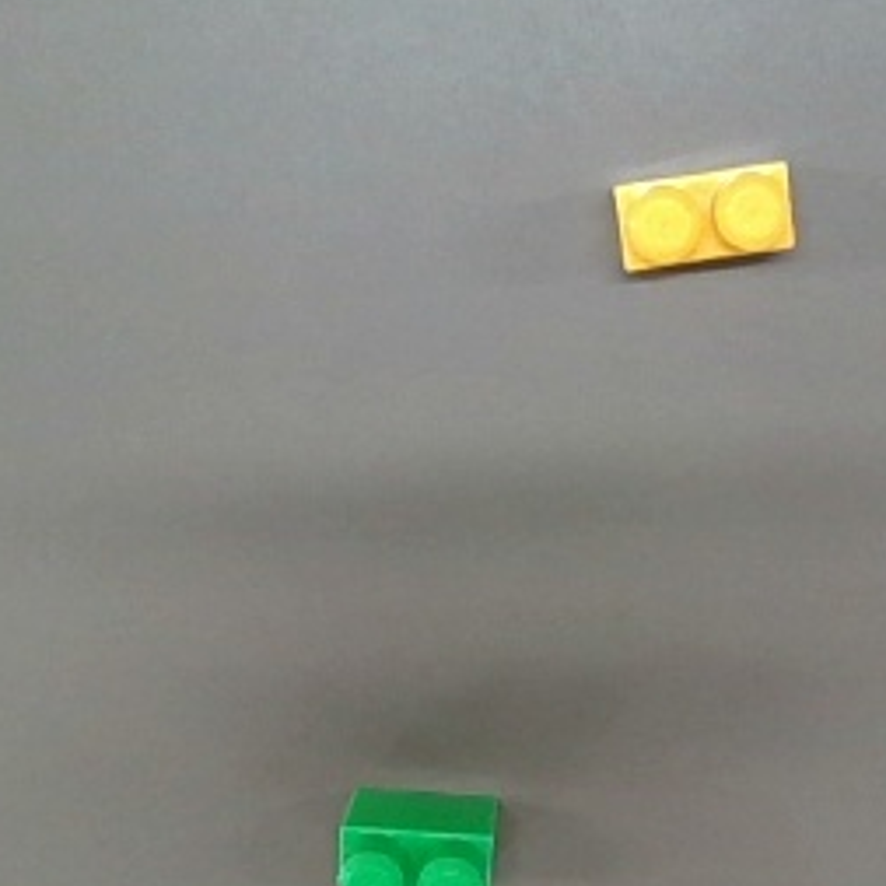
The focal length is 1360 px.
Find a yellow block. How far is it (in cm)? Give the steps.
Location: (716, 215)
Edges: (622, 230), (788, 205)
Size in the image = √((788 - 622)² + (230 - 205)²) = 168 px
Actual size ≈ 6.0 cm
Depth = focal length · actual size / size in the image = 1360 · 6.0 / 168 = 48.6 cm
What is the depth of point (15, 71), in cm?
50.9
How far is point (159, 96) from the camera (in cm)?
51.2
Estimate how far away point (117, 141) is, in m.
0.52
